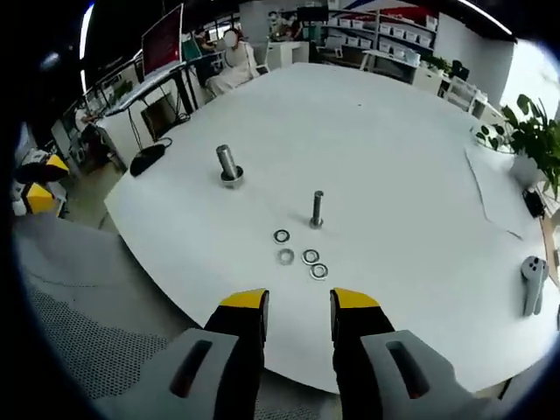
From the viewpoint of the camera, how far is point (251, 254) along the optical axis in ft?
0.69

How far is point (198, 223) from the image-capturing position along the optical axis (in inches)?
9.44

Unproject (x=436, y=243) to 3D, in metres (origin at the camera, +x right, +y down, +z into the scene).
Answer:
(0.203, 0.048, 0.197)

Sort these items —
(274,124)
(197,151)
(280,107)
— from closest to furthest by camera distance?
(197,151), (274,124), (280,107)

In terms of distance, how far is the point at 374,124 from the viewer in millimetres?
372

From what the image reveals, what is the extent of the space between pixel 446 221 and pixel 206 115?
63.5 centimetres

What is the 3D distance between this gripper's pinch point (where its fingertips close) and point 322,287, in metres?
0.07

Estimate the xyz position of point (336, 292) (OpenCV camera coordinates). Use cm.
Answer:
(2.6, 4.9, 9.8)

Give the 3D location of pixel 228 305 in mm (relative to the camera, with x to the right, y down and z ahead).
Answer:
(-32, 49, 80)

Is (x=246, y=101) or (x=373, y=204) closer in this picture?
(x=373, y=204)

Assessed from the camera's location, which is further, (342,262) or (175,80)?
(175,80)

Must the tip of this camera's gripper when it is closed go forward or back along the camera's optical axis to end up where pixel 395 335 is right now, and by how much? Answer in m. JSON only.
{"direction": "back", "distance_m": 0.075}

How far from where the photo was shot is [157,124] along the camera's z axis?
174.1cm

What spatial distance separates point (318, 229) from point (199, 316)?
179mm

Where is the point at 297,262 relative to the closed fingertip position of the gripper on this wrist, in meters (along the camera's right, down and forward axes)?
(-0.004, 0.004, 0.074)

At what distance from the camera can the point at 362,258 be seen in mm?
198

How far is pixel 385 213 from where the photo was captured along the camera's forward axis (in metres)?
0.23

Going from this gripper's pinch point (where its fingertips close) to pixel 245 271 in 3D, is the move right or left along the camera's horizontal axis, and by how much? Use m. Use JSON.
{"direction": "left", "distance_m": 0.064}

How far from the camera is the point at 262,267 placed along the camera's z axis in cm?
20.1

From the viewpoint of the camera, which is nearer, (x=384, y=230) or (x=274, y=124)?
(x=384, y=230)

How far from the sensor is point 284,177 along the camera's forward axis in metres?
0.28

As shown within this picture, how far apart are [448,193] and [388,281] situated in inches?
8.56

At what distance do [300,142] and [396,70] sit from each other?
204.36 inches

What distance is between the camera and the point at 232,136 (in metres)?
0.36

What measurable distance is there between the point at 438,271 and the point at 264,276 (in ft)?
0.73

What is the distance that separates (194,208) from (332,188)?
0.21 meters

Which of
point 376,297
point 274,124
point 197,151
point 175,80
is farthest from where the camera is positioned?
point 175,80
